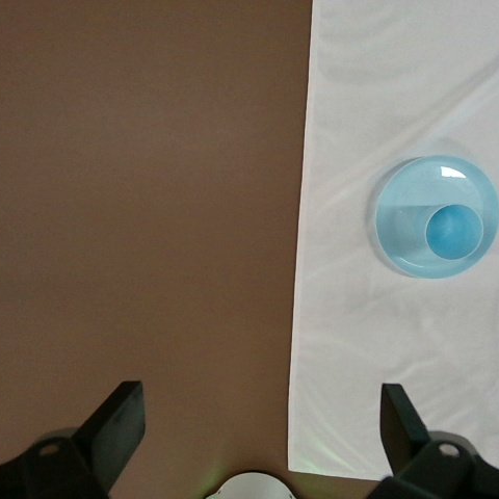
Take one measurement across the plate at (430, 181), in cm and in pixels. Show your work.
Real size ≈ 18.4 cm
Edges: (437, 156), (437, 278)
Apparent size = 278 − 156 = 122 px
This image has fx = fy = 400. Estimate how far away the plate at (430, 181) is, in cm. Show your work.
Depth = focal length × real size / apparent size = 400 × 18.4 / 122 = 60.3 cm
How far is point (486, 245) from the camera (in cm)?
60.9
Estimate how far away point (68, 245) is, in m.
0.63
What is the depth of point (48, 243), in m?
0.63
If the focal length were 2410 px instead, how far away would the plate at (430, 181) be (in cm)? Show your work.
Depth = focal length × real size / apparent size = 2410 × 18.4 / 122 = 363.5 cm
